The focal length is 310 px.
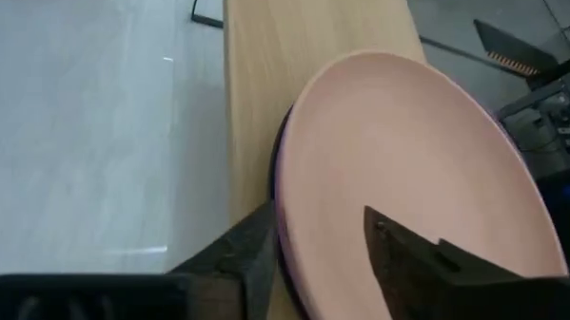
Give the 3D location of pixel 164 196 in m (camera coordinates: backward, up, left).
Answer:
(-0.287, -0.034, 0.113)

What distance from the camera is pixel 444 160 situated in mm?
218

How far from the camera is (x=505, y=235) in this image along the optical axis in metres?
0.205

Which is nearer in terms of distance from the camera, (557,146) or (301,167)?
(301,167)

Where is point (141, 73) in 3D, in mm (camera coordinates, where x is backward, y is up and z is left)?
(-322, 91, 151)

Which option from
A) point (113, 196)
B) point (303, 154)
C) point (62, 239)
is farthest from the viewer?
point (113, 196)

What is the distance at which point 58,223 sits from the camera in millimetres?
245

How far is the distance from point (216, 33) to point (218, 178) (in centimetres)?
19.0

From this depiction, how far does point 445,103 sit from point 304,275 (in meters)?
0.166

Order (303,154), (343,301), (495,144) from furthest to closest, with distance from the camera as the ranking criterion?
(495,144)
(303,154)
(343,301)

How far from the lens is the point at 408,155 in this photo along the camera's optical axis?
0.695ft

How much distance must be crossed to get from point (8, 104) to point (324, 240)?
0.289 meters

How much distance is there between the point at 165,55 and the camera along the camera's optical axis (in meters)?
0.342

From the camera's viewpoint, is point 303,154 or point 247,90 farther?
point 247,90

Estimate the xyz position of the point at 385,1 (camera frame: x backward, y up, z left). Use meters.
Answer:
(-0.304, 0.158, -0.100)

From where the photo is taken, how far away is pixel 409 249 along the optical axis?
0.233ft

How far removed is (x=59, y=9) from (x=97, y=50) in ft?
0.187

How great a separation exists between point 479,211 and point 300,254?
153 mm

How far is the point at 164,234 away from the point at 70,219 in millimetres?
73

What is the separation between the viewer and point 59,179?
0.256 metres

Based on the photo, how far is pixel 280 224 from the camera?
12.9 cm

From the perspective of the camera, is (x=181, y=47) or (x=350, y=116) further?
(x=181, y=47)

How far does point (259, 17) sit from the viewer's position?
21.8 cm
